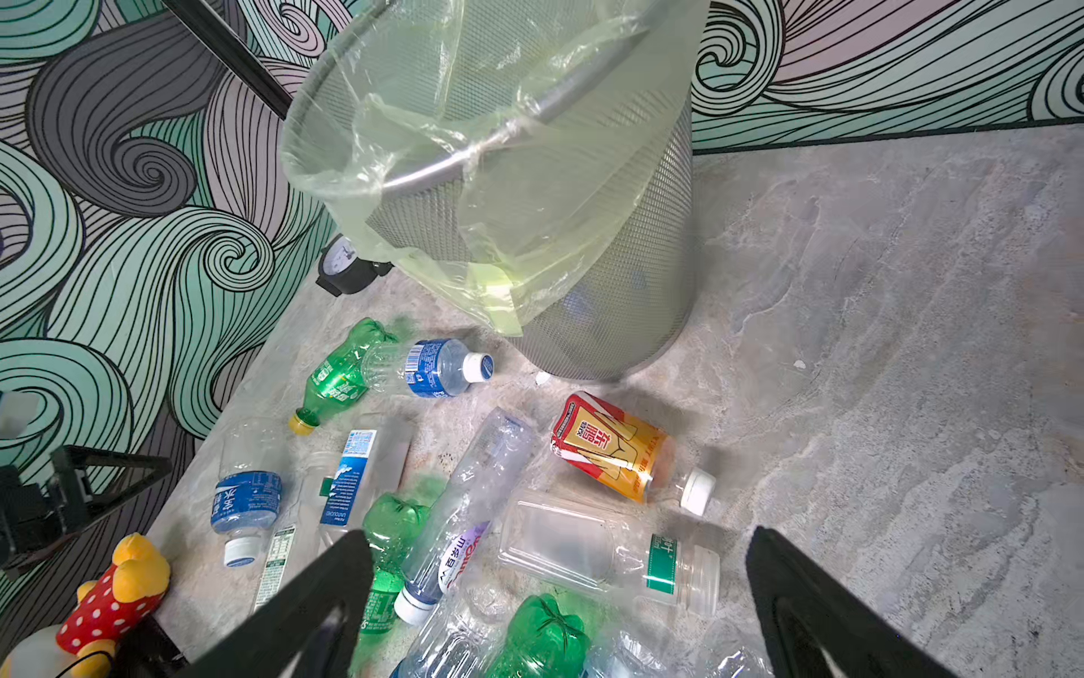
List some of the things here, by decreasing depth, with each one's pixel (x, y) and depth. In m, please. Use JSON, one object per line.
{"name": "green plastic bottle", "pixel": [337, 383], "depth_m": 0.480}
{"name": "clear plastic bottle", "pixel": [247, 496], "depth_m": 0.448}
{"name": "clear plastic bottle", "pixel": [438, 368], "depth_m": 0.411}
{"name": "clear plastic bottle", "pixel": [371, 464], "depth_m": 0.405}
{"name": "clear plastic bottle", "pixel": [294, 541], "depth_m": 0.383}
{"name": "green plastic bottle", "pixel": [391, 526], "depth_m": 0.358}
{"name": "clear plastic bottle", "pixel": [480, 486], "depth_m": 0.346}
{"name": "clear plastic bottle", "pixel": [630, 456], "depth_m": 0.298}
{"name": "clear plastic bottle", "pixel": [468, 626], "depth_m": 0.288}
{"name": "metal mesh trash can", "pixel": [633, 298], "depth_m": 0.283}
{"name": "clear plastic bottle", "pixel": [615, 557], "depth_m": 0.279}
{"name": "green plastic bottle", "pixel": [541, 641], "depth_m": 0.271}
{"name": "translucent plastic bag", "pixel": [491, 152], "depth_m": 0.148}

